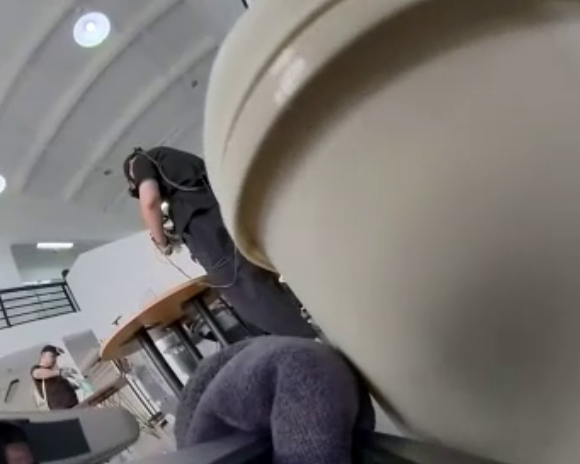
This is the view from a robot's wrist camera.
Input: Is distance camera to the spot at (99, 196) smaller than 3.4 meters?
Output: No.
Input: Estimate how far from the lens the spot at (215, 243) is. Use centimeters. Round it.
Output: Roughly 130 centimeters.
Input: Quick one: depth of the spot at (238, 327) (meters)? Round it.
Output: Roughly 2.10 meters.
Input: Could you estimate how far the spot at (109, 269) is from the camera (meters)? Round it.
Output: Roughly 4.39 meters.
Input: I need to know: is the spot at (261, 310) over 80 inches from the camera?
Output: No.
